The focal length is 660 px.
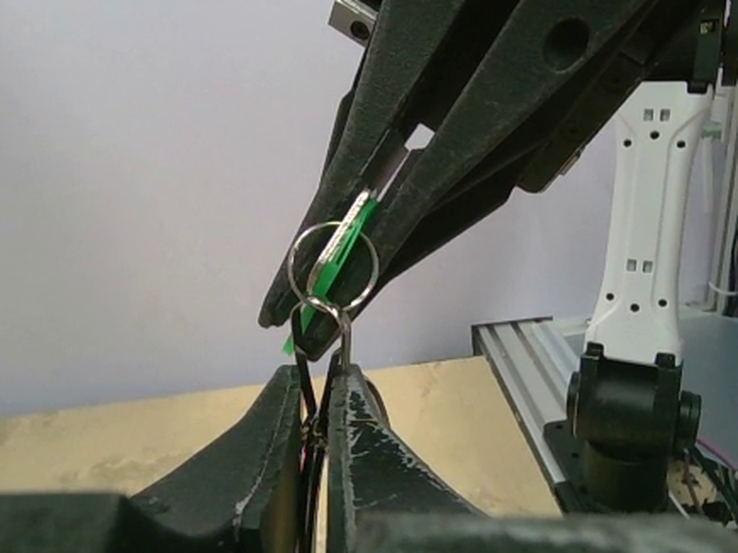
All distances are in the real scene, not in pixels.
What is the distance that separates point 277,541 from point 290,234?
2.171ft

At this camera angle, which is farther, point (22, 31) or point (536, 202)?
point (536, 202)

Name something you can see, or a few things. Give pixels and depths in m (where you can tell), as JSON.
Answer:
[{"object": "thin silver keyring wire", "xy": [346, 336]}, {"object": "green tag", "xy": [343, 246], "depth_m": 0.130}]

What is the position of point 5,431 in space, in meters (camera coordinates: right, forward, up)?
(-0.399, 0.713, -0.170)

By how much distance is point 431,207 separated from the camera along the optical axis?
0.455 ft

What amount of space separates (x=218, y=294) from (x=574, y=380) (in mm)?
415

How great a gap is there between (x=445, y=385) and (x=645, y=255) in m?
0.316

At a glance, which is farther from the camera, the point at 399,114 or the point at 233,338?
the point at 233,338

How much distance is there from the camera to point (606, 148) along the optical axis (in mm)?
734

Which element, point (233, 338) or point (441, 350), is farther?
point (441, 350)

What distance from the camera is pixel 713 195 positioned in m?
0.752

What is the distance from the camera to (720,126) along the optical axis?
0.715 m

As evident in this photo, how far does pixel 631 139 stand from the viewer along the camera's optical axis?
1.500 ft

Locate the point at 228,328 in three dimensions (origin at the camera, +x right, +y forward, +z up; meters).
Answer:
(-0.164, 0.767, -0.060)

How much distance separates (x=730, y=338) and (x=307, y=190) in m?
0.495

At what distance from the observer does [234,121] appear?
0.671m

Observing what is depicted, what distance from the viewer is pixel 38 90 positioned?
64.4 centimetres

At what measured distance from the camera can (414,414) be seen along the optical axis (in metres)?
0.682
